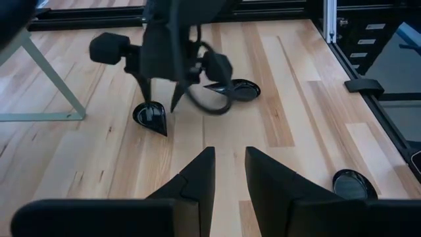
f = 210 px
Prompt: Left or right: which way must the jaws travel to line up with the round plate at [352, 184]? Answer in JSON.
Response: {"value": "right"}

Prompt: What's the forward offset of the round plate at [352, 184] from the fingertips along the tool axis, in m? Answer in JSON.
Response: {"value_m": 0.12}

Prompt: Does the hand have to go higher or lower in its camera image to point at the round plate at [352, 184]? Answer in JSON.
Response: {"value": "down"}

Prompt: In 3D, how far are the fingertips from the teardrop plate at [240, 89], in m? Answer in JSON.
Response: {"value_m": 0.27}

